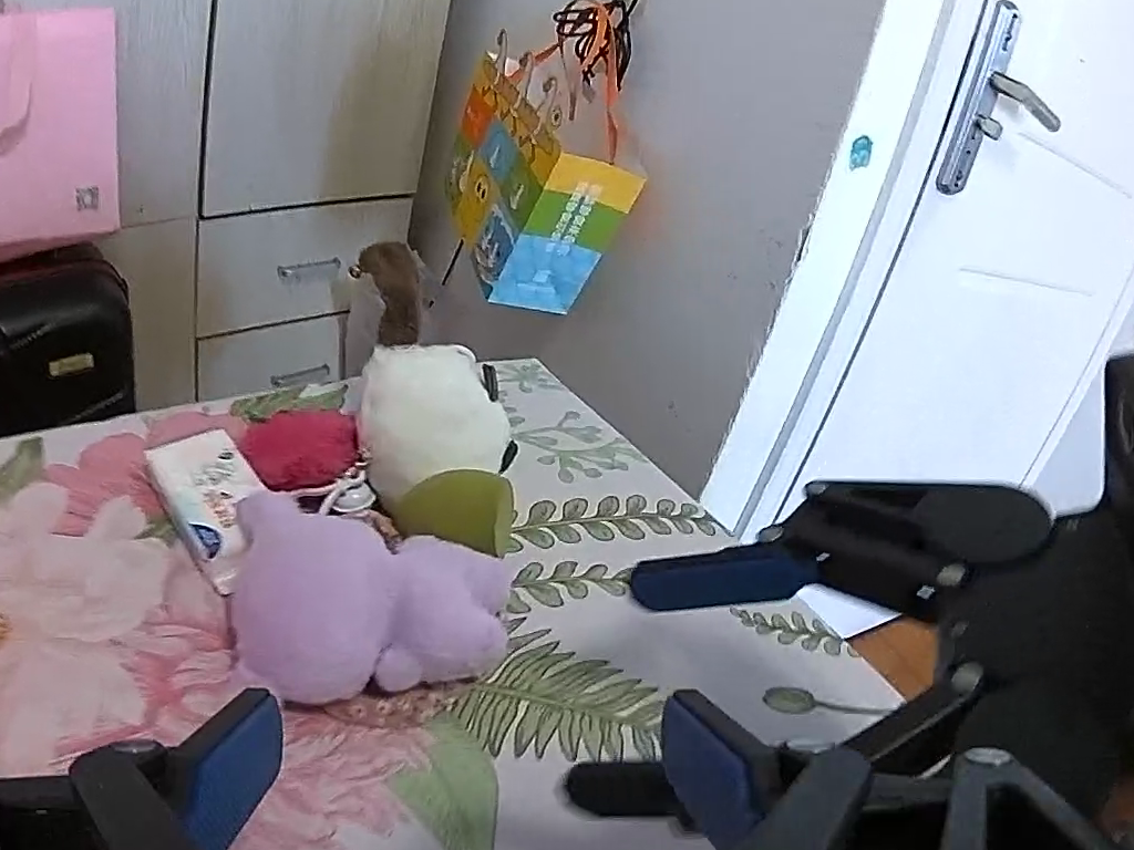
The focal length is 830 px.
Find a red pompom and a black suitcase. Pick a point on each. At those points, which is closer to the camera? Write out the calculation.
Red pompom: pixel (297, 444), depth ≈ 36.8 cm
Black suitcase: pixel (10, 342), depth ≈ 72.6 cm
Depths: 36.8 < 72.6
Closer to the camera: red pompom
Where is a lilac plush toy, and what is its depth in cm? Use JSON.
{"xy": [364, 622], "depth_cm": 28.5}
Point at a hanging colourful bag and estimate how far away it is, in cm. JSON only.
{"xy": [543, 203], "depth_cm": 78.5}
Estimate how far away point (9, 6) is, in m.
0.681
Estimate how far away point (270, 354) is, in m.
1.230
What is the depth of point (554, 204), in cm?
79.0
